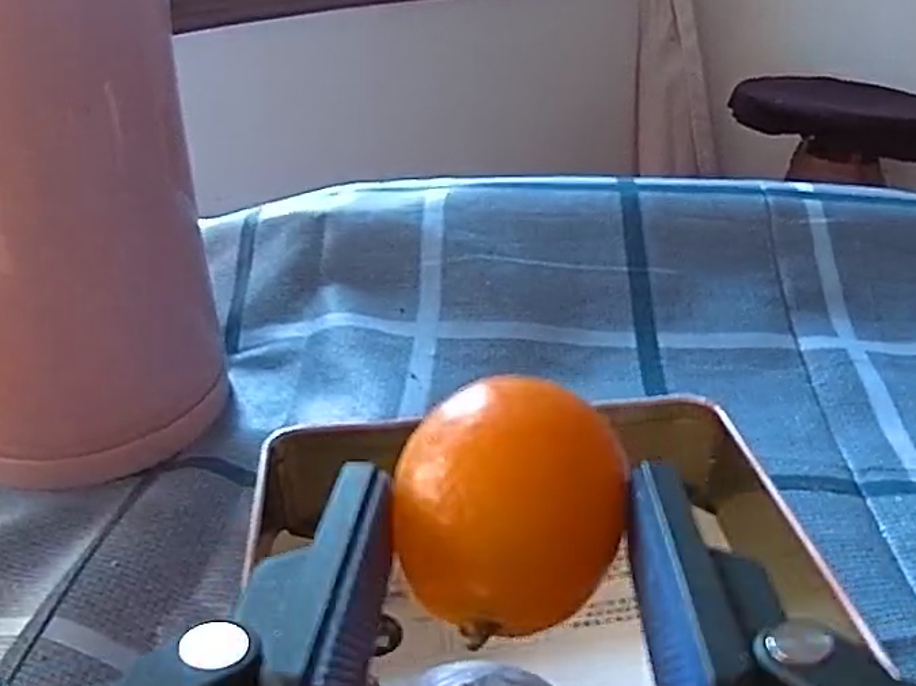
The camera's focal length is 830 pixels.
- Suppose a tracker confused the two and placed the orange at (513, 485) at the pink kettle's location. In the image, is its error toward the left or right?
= left
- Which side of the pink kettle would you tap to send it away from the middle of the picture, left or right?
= right
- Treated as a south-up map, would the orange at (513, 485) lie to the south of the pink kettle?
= no
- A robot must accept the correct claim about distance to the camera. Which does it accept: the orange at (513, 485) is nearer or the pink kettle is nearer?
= the orange is nearer
